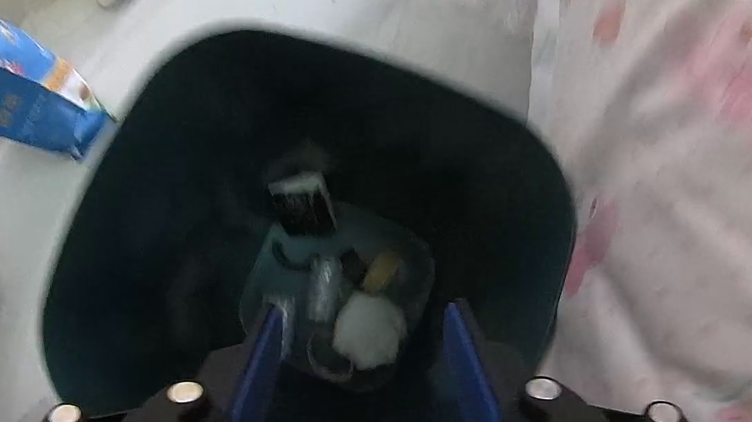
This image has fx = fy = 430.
<question>Up or down: where is the white wad in the image relative to the small black box at pixel (304, 205)?
A) up
B) down</question>
<answer>B</answer>
<question>Does the white wad span more than 5 inches in width?
A) No
B) Yes</question>
<answer>A</answer>
